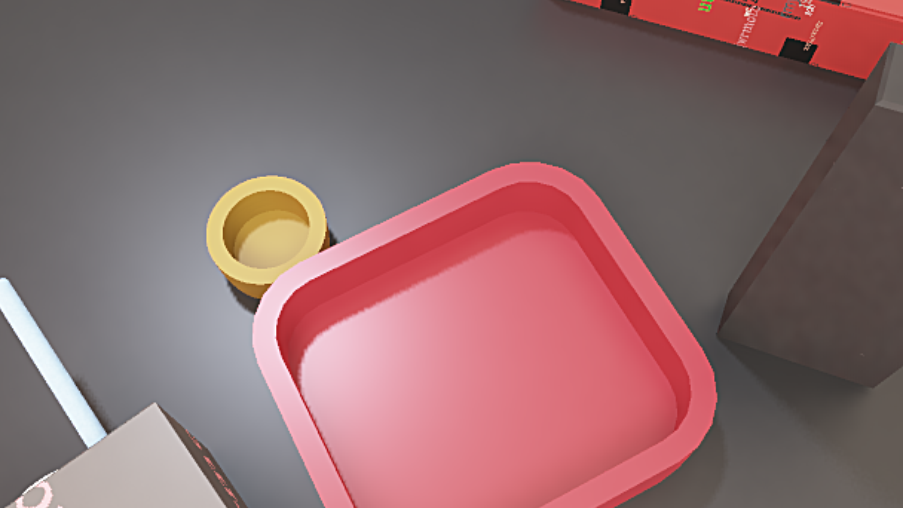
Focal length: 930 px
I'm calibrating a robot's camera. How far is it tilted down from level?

~65°

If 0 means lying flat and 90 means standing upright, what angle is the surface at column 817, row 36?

~90°

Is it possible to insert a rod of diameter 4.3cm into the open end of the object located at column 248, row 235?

No

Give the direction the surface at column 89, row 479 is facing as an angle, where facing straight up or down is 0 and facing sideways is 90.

~0°

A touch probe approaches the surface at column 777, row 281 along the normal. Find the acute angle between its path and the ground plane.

~0°

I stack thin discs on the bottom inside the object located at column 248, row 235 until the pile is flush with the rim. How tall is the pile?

~1.1cm

